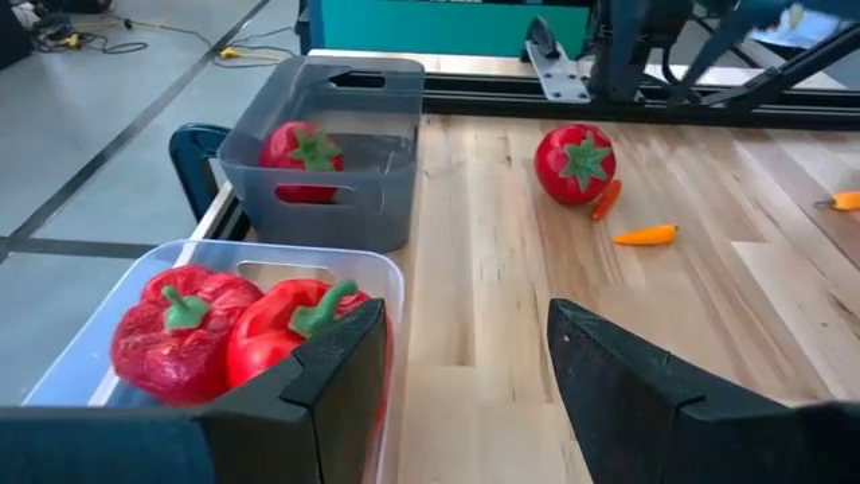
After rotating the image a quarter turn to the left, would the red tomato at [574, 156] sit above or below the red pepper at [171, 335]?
above
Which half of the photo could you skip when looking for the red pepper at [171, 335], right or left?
right
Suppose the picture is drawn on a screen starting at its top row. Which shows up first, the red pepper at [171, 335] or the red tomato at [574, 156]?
the red tomato
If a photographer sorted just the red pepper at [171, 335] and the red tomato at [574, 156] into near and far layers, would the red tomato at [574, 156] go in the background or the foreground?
the background
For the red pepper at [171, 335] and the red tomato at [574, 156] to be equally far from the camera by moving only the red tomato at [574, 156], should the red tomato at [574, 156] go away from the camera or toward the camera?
toward the camera
